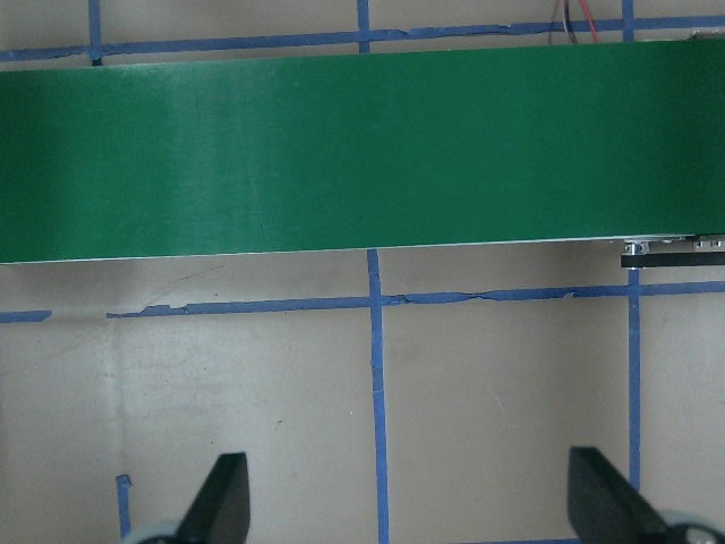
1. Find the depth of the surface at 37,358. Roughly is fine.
49 centimetres
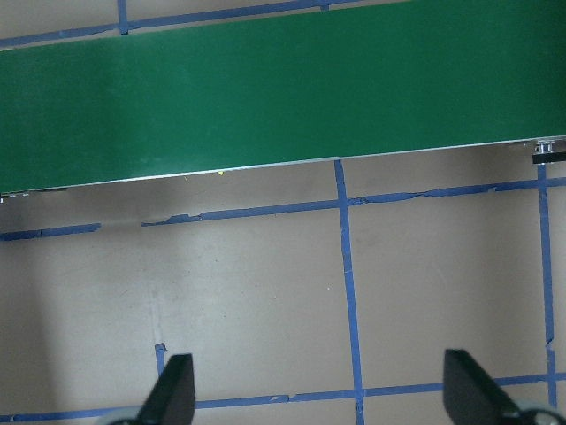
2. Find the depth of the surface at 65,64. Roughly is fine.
43 centimetres
